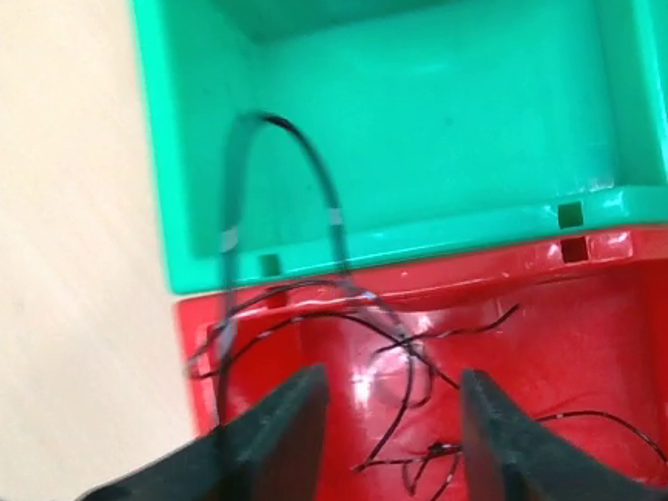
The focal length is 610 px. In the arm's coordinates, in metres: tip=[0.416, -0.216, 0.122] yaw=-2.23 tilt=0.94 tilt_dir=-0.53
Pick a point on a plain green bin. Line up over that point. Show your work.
Plain green bin: pixel (491, 88)
Going straight down, the gripper lands at: (445, 359)
Offset right in the image ≈ 0.020 m
Offset up in the image ≈ 0.111 m
Image right, in the arm's axes = (cos(yaw), sin(yaw)) = (cos(-2.23), sin(-2.23)) = (-0.612, -0.790)
Image up, in the arm's axes = (-sin(yaw), cos(yaw)) = (0.790, -0.612)
Move = offset right * image right + offset up * image up = 0.020 * (-0.612, -0.790) + 0.111 * (0.790, -0.612) = (0.075, -0.084) m
Target = tip + move = (0.416, -0.216) + (0.075, -0.084) = (0.491, -0.300) m
Distance to move = sqrt(0.075^2 + (-0.084)^2) = 0.113 m
Lined up before moving (within 0.02 m)? 0.113 >= 0.02, so no
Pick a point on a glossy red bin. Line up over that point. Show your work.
Glossy red bin: pixel (620, 327)
Going straight down, the gripper lands at: (445, 359)
Offset right in the image ≈ 0.070 m
Offset up in the image ≈ 0.013 m
Image right, in the arm's axes = (cos(yaw), sin(yaw)) = (cos(-2.23), sin(-2.23)) = (-0.612, -0.790)
Image up, in the arm's axes = (-sin(yaw), cos(yaw)) = (0.790, -0.612)
Move = offset right * image right + offset up * image up = 0.070 * (-0.612, -0.790) + 0.013 * (0.790, -0.612) = (-0.033, -0.063) m
Target = tip + move = (0.416, -0.216) + (-0.033, -0.063) = (0.383, -0.279) m
Distance to move = sqrt((-0.033)^2 + (-0.063)^2) = 0.071 m
Lined up before moving (within 0.02 m)? 0.071 >= 0.02, so no
